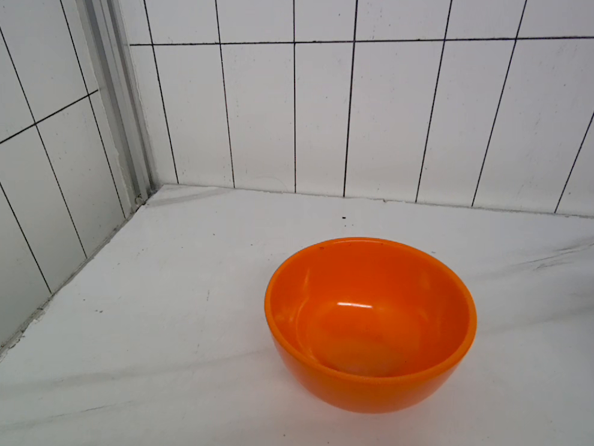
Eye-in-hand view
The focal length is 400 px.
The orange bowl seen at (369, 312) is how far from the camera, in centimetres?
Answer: 26.6 centimetres
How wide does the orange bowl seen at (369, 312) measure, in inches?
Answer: 4.3 inches
